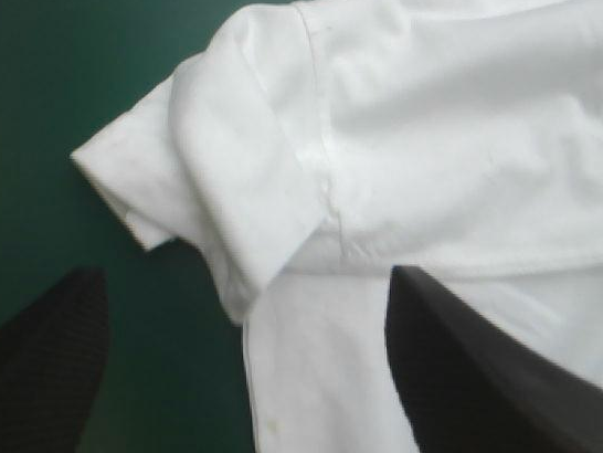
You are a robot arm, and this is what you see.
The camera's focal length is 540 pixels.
Fingertips: closer than 200 millimeters to the sleeve seen at (199, 166)? Yes or no?
yes
Euclidean distance, fingertips → the white T-shirt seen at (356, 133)? No need to be exact. Tell me briefly.
Something like 148 millimeters.
